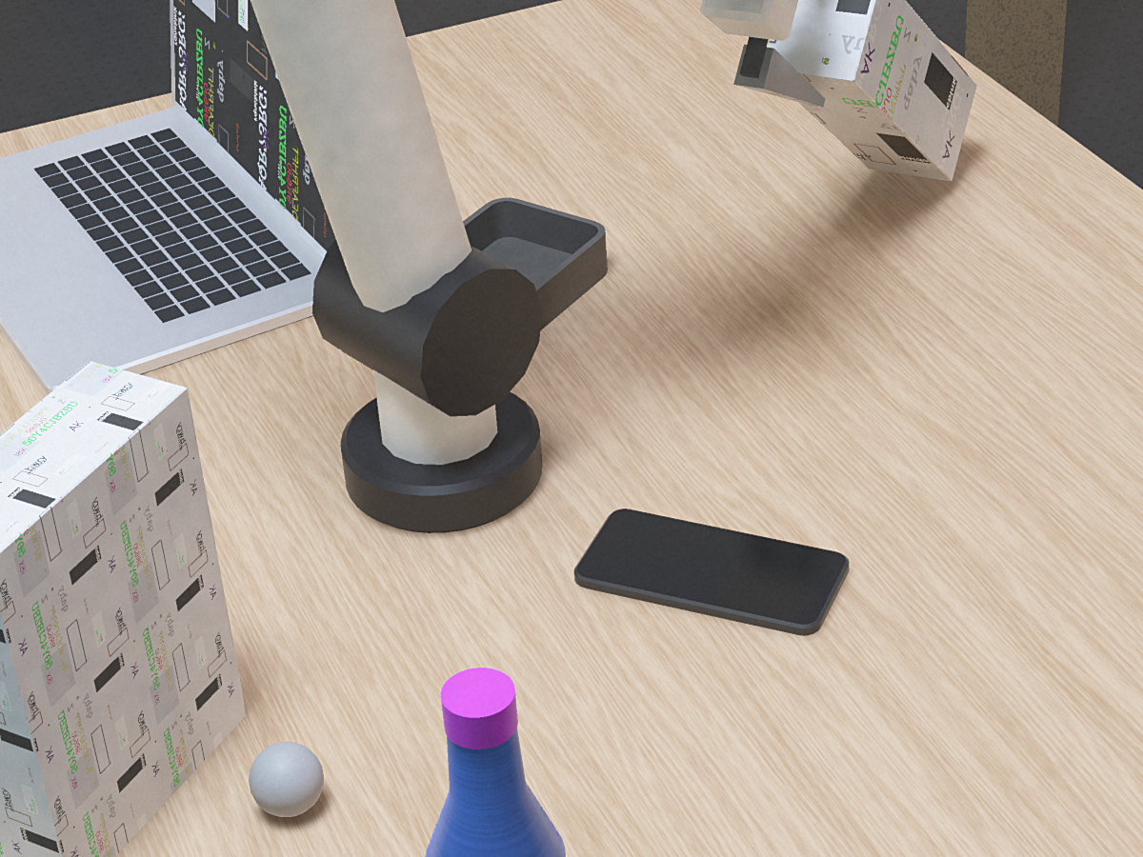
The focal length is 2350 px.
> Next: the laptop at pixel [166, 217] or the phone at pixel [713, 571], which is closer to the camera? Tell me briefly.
The phone, by the look of it.
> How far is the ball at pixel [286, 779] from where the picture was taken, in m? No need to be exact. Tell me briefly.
Around 1.2 m.
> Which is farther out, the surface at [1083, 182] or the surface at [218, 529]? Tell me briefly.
Looks like the surface at [1083, 182].
